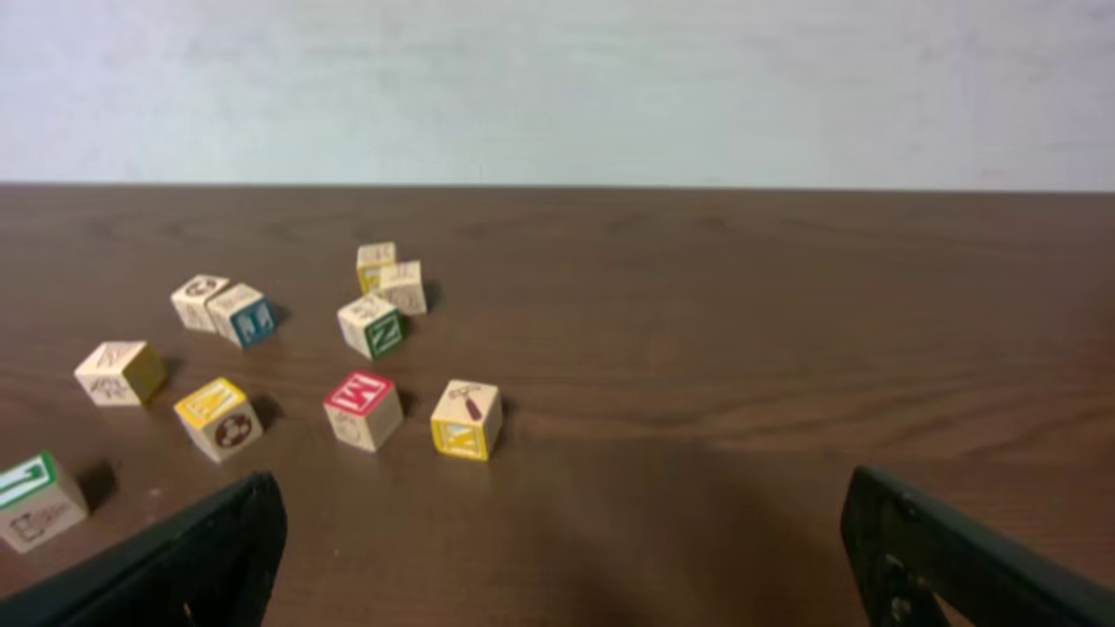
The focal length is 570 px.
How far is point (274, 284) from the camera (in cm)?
46.6
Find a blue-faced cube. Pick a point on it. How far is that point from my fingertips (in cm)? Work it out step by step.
Where the fingertips would meet: at (551, 518), depth ≈ 9.5 cm
Blue-faced cube: at (241, 314), depth ≈ 39.0 cm
Forward = object depth − fingertip depth = 39.0 − 9.5 = 29.5 cm
Right of the fingertips ≈ -21.5 cm
Down from the fingertips ≈ -3.2 cm
Total distance = √(forward² + right² + down²) = √(29.5² + (-21.5)² + (-3.2)²) = 36.6 cm
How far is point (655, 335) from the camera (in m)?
0.397
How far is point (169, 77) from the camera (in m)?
0.567
